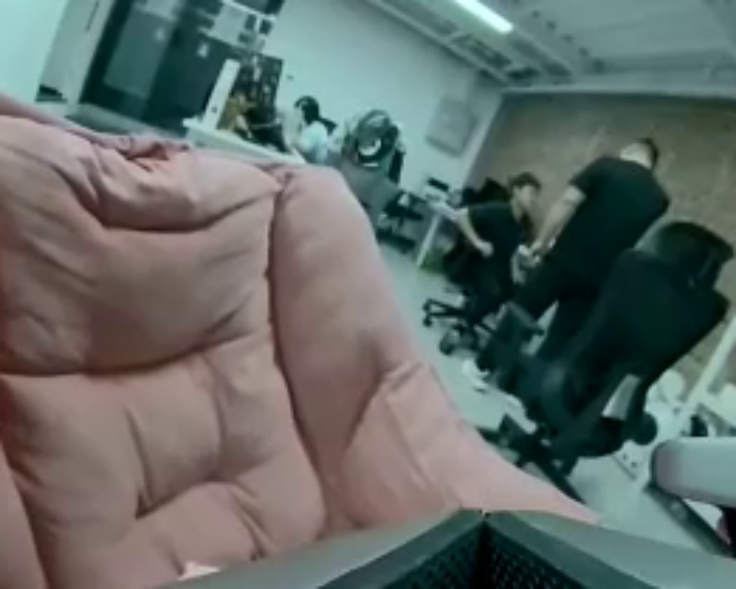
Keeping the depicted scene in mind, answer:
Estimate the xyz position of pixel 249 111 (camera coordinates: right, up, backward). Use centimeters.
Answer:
(-59.4, 87.9, -202.0)

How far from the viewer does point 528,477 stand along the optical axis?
0.520 meters

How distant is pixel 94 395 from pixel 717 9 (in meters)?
3.283

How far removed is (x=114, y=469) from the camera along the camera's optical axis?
356mm

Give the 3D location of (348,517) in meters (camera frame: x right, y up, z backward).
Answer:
(-0.035, -0.297, -0.539)

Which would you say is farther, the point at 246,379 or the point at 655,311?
the point at 655,311

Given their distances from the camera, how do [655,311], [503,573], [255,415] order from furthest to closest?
[655,311] → [255,415] → [503,573]

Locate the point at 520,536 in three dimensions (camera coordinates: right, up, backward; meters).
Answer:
(0.033, -0.057, -0.086)

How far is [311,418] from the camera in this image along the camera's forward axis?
561 mm

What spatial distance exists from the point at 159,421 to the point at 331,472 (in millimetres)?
242

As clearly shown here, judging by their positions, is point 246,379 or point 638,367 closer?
point 246,379

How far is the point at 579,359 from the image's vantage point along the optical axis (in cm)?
120.6

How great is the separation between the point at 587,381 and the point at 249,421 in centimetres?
111.5

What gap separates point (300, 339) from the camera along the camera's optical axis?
56.7cm

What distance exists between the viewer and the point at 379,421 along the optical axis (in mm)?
558

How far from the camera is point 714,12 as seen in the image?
69.84 inches

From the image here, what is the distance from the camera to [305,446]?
556 mm

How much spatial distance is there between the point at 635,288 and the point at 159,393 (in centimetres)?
117.7

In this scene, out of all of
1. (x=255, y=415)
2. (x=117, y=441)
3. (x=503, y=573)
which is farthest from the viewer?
(x=255, y=415)

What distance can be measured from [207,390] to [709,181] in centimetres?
325.2

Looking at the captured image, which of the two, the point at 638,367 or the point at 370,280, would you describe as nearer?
the point at 370,280

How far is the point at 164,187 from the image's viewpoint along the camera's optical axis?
1.330 feet

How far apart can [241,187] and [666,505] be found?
7.136ft
